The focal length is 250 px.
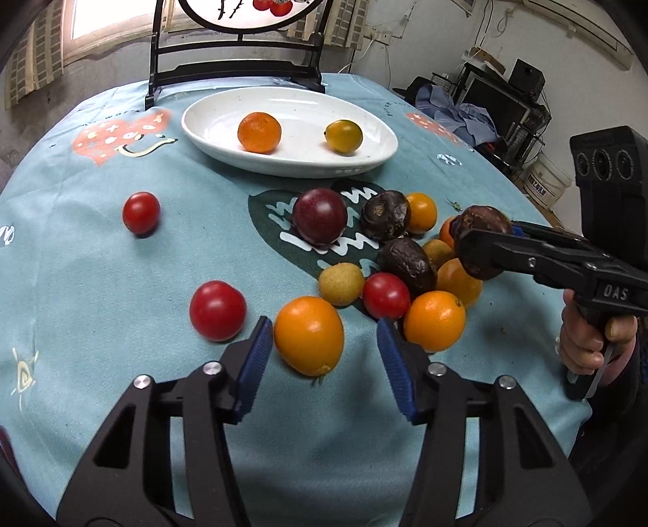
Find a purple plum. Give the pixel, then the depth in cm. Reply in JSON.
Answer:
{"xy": [320, 215], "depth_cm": 15.9}

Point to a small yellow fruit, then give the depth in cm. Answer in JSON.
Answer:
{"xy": [341, 283], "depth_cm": 13.9}

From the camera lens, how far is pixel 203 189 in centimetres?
18.5

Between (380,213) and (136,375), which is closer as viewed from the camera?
(136,375)

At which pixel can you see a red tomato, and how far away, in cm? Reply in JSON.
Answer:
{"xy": [385, 295], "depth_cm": 13.9}

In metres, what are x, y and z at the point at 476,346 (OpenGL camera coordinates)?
(0.112, -0.065, -0.149)

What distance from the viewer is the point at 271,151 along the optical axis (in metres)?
0.236

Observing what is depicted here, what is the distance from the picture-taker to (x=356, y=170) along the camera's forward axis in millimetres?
211

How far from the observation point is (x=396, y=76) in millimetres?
1130

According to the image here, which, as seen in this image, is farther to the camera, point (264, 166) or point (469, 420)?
point (264, 166)

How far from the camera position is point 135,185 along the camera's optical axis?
0.561ft

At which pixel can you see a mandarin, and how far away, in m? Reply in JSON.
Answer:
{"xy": [259, 131], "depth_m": 0.208}

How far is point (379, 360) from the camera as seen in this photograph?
13.3cm

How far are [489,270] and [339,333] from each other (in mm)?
84

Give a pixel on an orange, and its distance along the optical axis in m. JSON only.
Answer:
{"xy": [310, 334], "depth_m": 0.106}

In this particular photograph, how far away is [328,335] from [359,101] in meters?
0.505

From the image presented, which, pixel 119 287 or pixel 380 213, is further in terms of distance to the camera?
pixel 380 213

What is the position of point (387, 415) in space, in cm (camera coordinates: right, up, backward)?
(3.5, -8.6, -11.3)

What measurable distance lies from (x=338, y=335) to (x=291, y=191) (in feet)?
0.456

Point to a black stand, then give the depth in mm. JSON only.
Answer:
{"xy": [235, 73], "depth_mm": 379}

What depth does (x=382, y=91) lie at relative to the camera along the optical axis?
1.863 ft

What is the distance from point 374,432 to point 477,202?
308mm

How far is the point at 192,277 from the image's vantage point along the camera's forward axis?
5.48 inches
